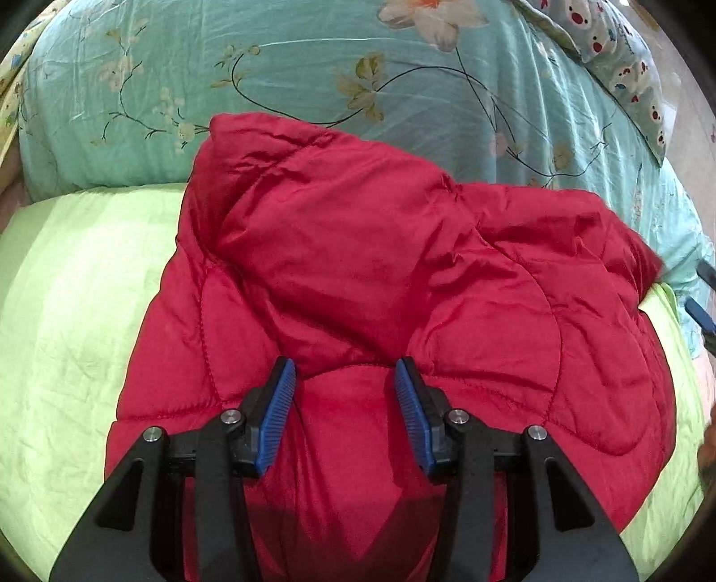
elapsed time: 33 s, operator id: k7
Estimate depth: the spot at column 275, row 382. [inches]
Answer: 3.7
need distance the teal floral quilt at column 285, row 66 to the spot at column 204, row 263
[inches]
Answer: 7.2
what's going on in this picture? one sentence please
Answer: a gripper with blue-padded fingers is reaching over a puffy red quilted item on a light green sheet, with floral bedding behind it.
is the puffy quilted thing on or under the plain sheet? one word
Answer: on
does the spot at column 330, row 250 exceed 10 inches in distance from the camera
Return a boolean.
Answer: False
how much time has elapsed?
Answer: 33 s
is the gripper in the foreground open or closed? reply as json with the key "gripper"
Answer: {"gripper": "open"}
State how much farther from the camera the teal floral quilt at column 285, row 66 is than the red quilted jacket at column 366, row 285. [inches]
Answer: 2.1
